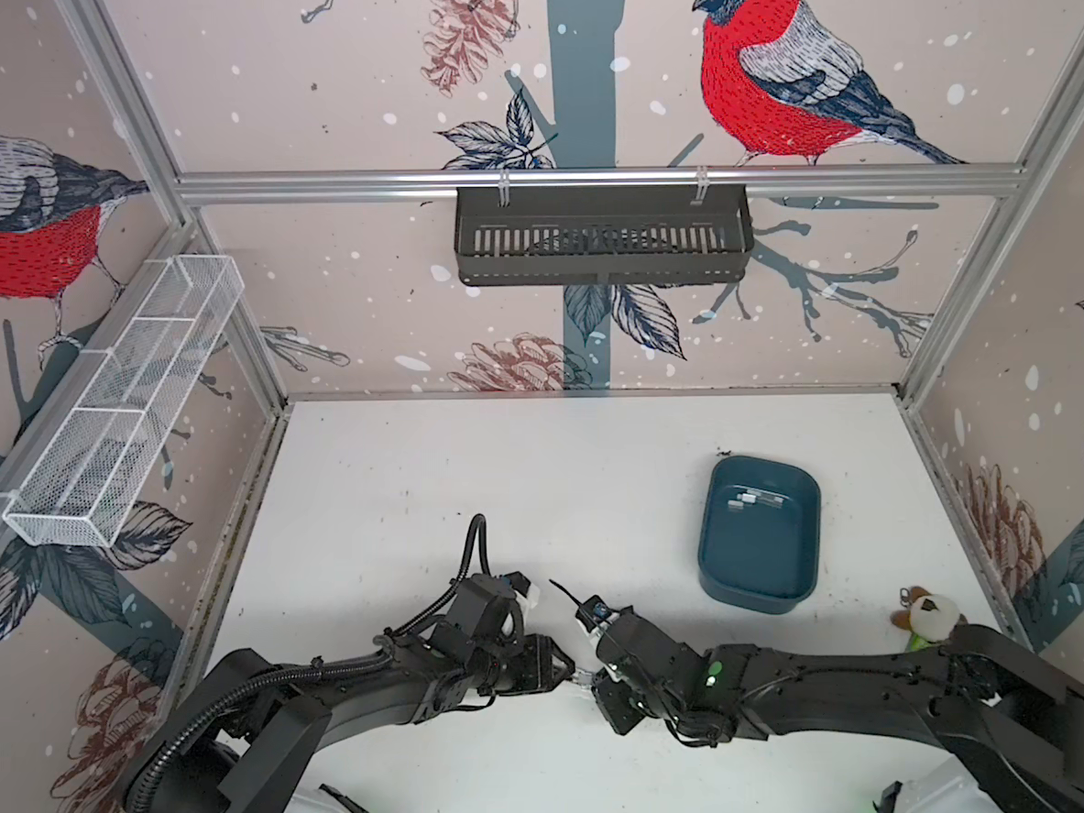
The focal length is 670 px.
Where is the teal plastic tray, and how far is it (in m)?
(760, 523), 1.048 m
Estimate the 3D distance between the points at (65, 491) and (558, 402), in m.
0.77
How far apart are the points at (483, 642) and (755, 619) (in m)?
0.42
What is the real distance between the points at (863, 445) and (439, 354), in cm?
76.7
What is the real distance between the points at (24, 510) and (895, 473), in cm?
118.2
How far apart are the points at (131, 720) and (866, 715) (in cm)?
88.8
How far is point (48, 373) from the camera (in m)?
0.75
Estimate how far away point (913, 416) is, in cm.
126.5
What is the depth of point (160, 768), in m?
0.41
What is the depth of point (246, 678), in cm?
47.6
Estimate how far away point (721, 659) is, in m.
0.65
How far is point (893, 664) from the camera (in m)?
0.52
